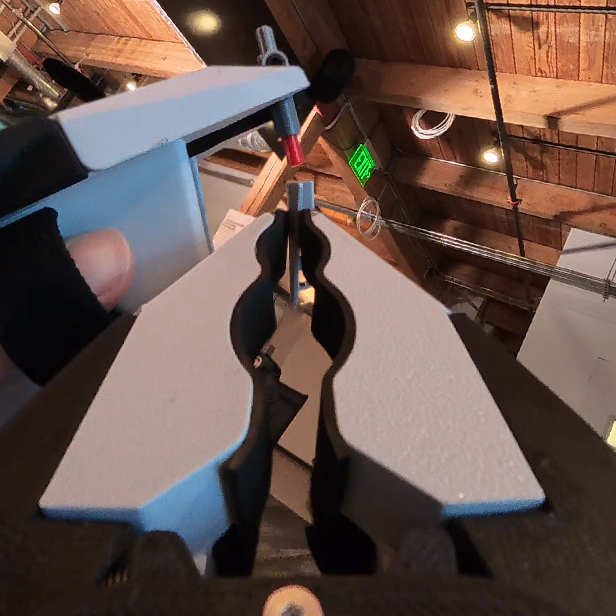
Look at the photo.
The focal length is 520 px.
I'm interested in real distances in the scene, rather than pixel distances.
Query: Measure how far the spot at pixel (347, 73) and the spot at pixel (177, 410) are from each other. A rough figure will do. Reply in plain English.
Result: Measured point to point, the spot at pixel (347, 73) and the spot at pixel (177, 410) are 376 centimetres apart.
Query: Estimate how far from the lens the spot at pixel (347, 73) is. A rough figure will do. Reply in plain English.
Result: As far as I can tell, the spot at pixel (347, 73) is 344 centimetres from the camera.
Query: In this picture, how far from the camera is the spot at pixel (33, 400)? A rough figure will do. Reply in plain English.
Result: The depth of the spot at pixel (33, 400) is 8 centimetres.
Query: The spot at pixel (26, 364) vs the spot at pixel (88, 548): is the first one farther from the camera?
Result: Yes.
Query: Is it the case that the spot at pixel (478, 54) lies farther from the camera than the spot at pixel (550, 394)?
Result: Yes.
